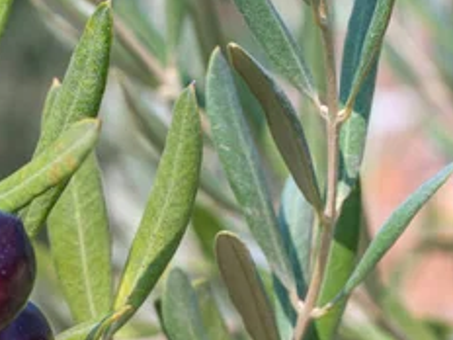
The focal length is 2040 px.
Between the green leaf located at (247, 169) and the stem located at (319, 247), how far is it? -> 0.018 m
